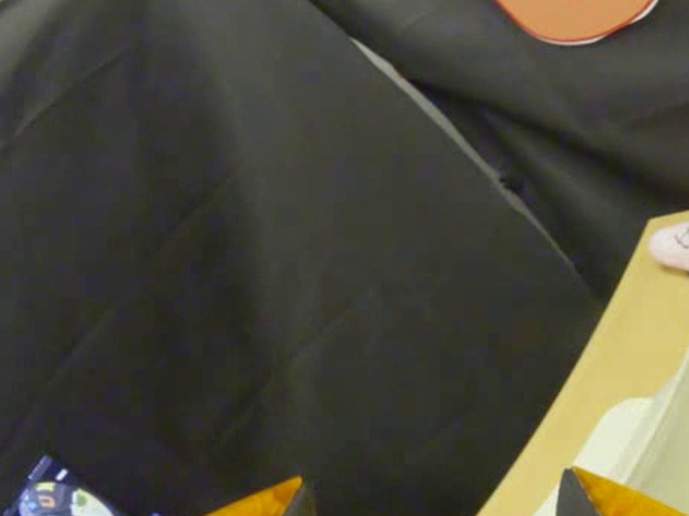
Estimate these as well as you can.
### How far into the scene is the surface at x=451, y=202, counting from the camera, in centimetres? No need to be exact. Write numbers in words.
ninety-one centimetres

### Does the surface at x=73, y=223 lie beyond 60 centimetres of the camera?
yes

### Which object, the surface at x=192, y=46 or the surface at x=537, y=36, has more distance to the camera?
the surface at x=192, y=46

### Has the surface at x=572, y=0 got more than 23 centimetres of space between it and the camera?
yes

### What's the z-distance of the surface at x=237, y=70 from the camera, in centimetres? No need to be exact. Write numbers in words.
eighty-six centimetres

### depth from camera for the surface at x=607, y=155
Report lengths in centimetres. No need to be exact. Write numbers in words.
sixty-nine centimetres

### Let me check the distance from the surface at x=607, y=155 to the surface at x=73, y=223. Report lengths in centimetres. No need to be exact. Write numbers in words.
ninety-four centimetres

